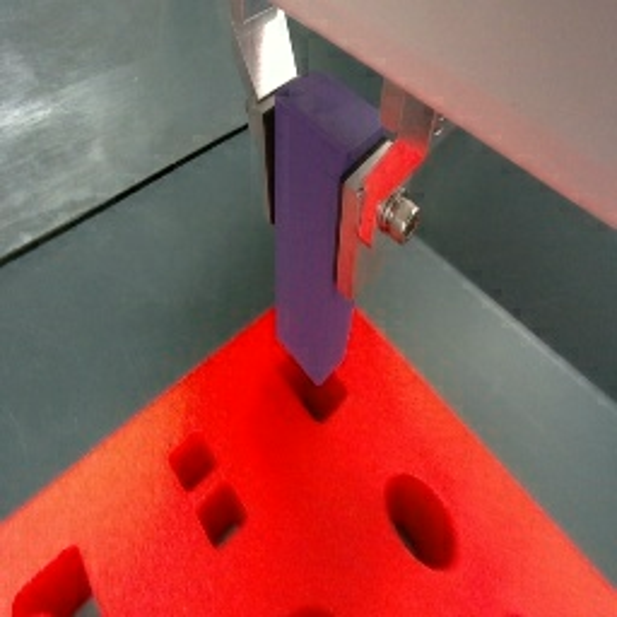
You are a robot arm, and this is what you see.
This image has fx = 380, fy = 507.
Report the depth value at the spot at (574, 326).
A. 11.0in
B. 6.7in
A.
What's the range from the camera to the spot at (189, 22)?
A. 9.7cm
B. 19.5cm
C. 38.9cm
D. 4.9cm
C.
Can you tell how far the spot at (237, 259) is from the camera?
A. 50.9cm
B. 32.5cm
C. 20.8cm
B.
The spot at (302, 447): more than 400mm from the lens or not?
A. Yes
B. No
B.
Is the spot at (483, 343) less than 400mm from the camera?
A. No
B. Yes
B.
